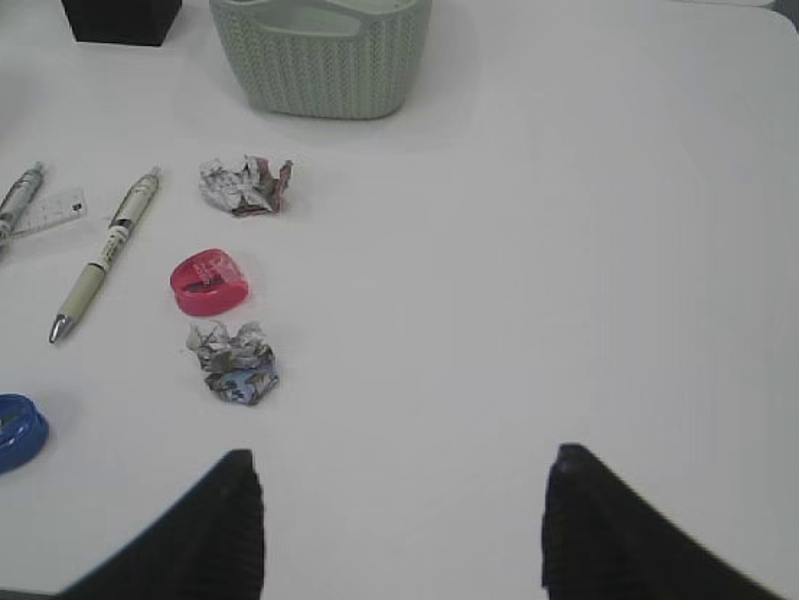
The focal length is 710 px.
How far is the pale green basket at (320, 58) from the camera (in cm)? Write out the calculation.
Actual span ≈ 13.4 cm
Edge pixels: (228, 59), (418, 59)
Span in the image = 418 - 228 = 190 px
Depth = focal length * actual span / span in the image = 710 * 13.4 / 190 = 50.1 cm
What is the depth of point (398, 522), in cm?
34.4
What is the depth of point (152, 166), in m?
0.497
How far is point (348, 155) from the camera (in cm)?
50.8
